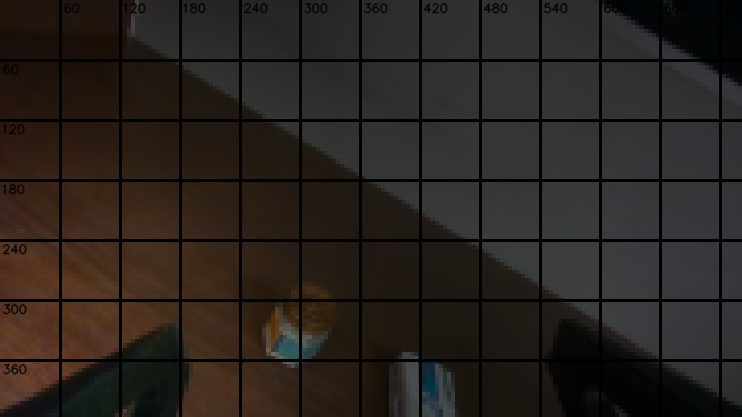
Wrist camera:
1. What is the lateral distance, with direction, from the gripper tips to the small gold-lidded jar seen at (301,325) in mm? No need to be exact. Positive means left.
51
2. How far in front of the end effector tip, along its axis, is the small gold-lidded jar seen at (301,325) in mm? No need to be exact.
136
